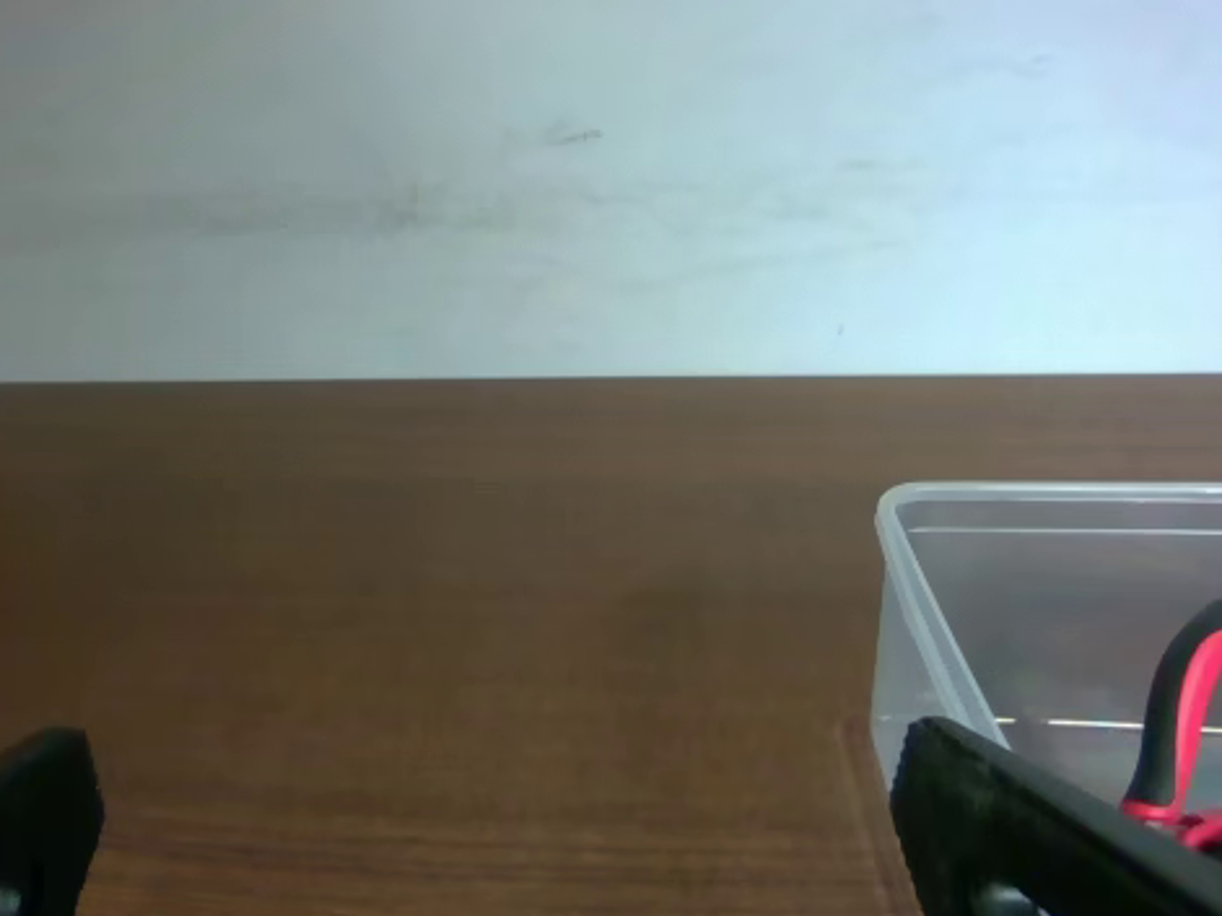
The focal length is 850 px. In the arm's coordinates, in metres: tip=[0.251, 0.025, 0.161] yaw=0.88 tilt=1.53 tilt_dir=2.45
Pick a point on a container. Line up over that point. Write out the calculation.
Container: pixel (1085, 494)
Going straight down, the gripper lands: below the image
Error right in the image ~ 0.190 m
Error up in the image ~ 0.171 m
Image right, in the arm's axes = (cos(yaw), sin(yaw)) = (cos(0.88), sin(0.88)) = (0.637, 0.771)
Image up, in the arm's axes = (-sin(yaw), cos(yaw)) = (-0.771, 0.637)
Move = error right * image right + error up * image up = 0.190 * (0.637, 0.771) + 0.171 * (-0.771, 0.637) = (-0.011, 0.255) m
Goal = tip + move = (0.251, 0.025) + (-0.011, 0.255) = (0.240, 0.280) m
Length of the move = sqrt((-0.011)**2 + 0.255**2) = 0.255 m
Already lined up (within 0.02 m)? 0.255 >= 0.02, so no
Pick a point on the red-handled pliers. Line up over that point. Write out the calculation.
Red-handled pliers: pixel (1192, 707)
Going straight down, the gripper lands: below the image
Error right in the image ~ 0.210 m
Error up in the image ~ 0.126 m
Image right, in the arm's axes = (cos(yaw), sin(yaw)) = (cos(0.88), sin(0.88)) = (0.637, 0.771)
Image up, in the arm's axes = (-sin(yaw), cos(yaw)) = (-0.771, 0.637)
Move = error right * image right + error up * image up = 0.210 * (0.637, 0.771) + 0.126 * (-0.771, 0.637) = (0.037, 0.242) m
Goal = tip + move = (0.251, 0.025) + (0.037, 0.242) = (0.288, 0.267) m
Length of the move = sqrt(0.037**2 + 0.242**2) = 0.245 m
Already lined up (within 0.02 m)? 0.245 >= 0.02, so no
